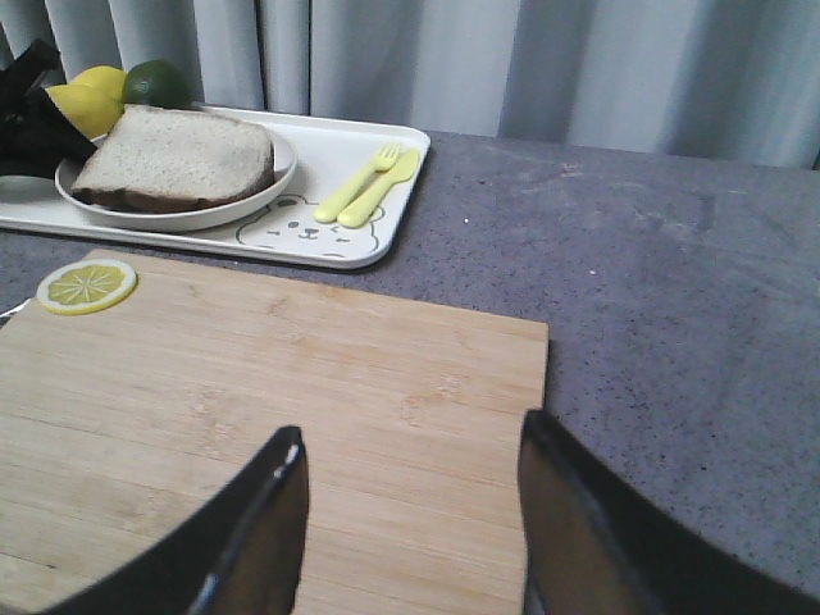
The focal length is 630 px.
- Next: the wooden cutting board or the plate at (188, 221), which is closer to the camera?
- the wooden cutting board
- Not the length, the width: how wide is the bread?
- around 5.5 inches
